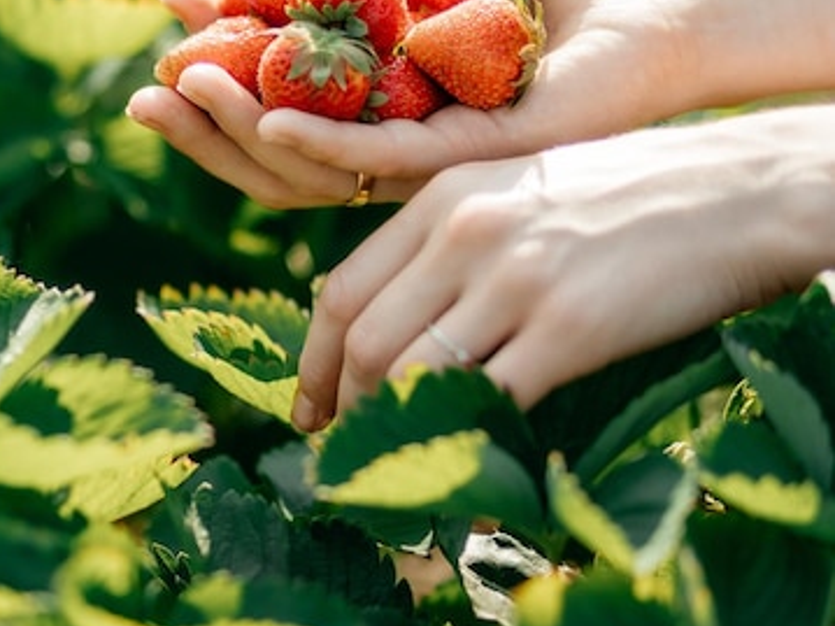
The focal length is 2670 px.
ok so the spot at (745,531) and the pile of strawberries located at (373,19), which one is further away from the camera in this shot The pile of strawberries located at (373,19).
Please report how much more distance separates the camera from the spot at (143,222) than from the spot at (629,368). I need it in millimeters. About 232 millimetres.
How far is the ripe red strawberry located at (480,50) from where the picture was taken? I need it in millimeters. About 825 millimetres.
